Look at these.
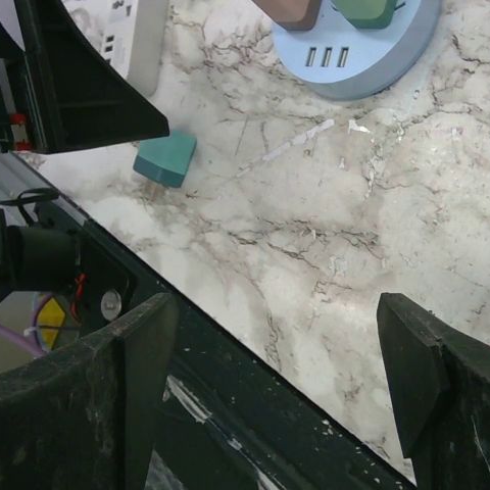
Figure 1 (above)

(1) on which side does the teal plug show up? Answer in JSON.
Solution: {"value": "left"}
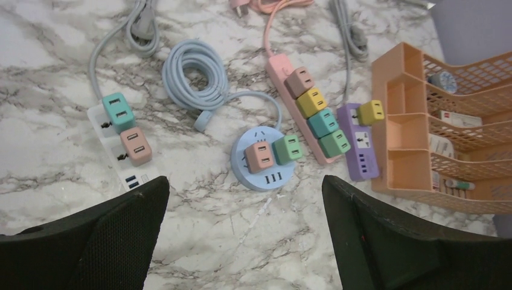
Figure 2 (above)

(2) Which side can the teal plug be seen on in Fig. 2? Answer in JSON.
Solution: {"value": "left"}
